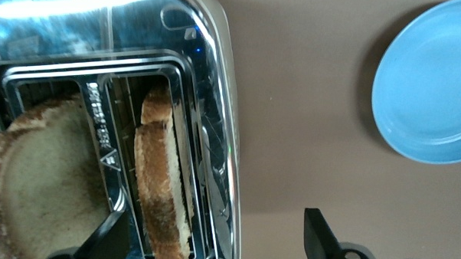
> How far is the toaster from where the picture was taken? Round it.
The depth is 0.16 metres.
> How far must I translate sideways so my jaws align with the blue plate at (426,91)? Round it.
Best guess: 0.24 metres to the right.
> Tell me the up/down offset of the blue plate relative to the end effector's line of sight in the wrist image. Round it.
Jog 0.06 metres up.
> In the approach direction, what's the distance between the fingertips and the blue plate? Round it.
0.20 metres in the pointing direction.
